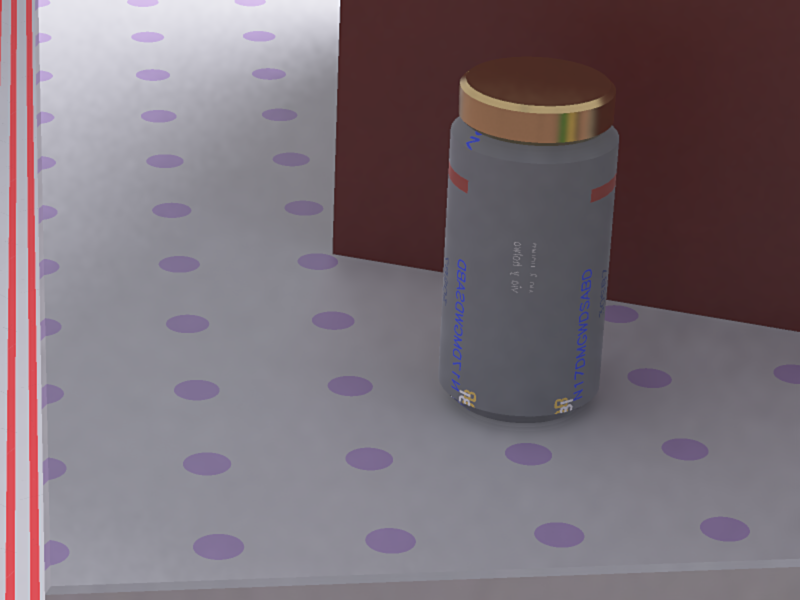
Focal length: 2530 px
Q: From the camera, how far is pixel (296, 71)?
A. 66.0 cm
B. 128.6 cm
A: B
Q: Tell me the distance from the viewpoint to pixel (744, 53).
A. 33.7 cm
B. 98.7 cm
C. 69.0 cm
D. 48.2 cm
A: B
Q: What's the depth to the jar at (528, 238)?
A. 90.6 cm
B. 174.5 cm
A: A
Q: Distance from pixel (398, 102) to the jar at (528, 238)?
A. 15.5 cm
B. 10.5 cm
A: A
Q: Which is the more distant of pixel (670, 494) and pixel (398, 102)?
A. pixel (670, 494)
B. pixel (398, 102)
A: B
Q: How far away from the viewer does pixel (294, 411) sit?
A. 65.6 cm
B. 136.1 cm
C. 45.6 cm
D. 94.5 cm
A: D
